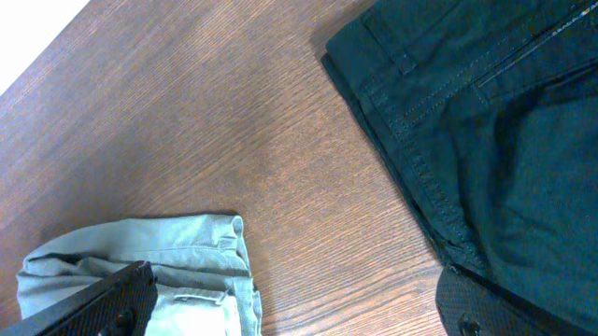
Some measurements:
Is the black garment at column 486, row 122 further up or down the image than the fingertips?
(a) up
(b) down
a
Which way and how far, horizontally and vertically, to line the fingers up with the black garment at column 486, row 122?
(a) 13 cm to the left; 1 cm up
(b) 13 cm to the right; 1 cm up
b
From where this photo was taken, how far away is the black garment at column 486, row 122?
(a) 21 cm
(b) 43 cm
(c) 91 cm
a
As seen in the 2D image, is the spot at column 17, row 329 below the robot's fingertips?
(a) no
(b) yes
b
